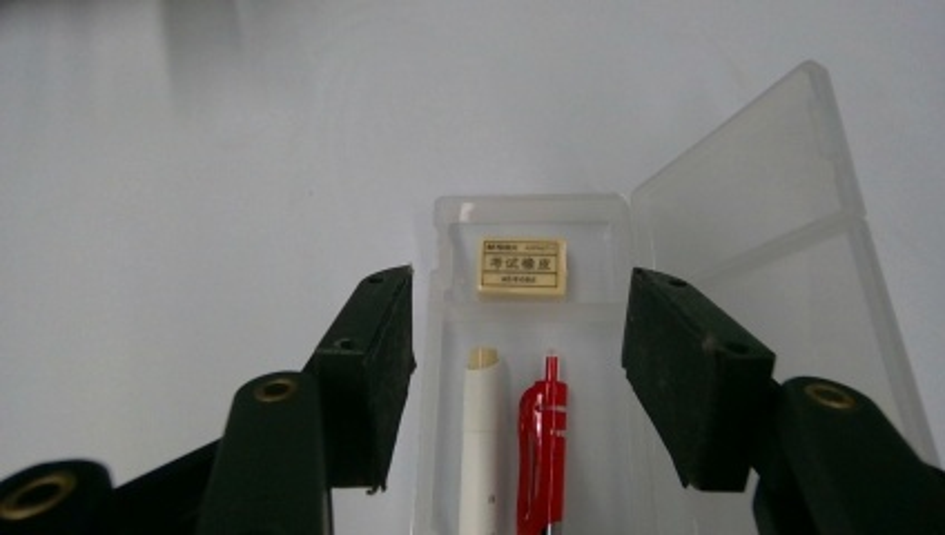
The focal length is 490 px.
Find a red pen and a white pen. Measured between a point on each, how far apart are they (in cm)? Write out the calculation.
Red pen: pixel (542, 453), depth ≈ 15.6 cm
White pen: pixel (480, 444), depth ≈ 16.0 cm
Offset across the image ≈ 2.0 cm
Depth offset = 16.0 - 15.6 = 0.4 cm
Total distance = √(offset across the image² + depth offset²) = √(2.0² + 0.4²) = 2.0 cm
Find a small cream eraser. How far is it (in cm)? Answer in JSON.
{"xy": [520, 268], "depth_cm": 17.6}
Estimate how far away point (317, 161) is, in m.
0.219
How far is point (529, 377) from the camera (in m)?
0.175
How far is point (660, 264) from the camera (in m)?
0.184
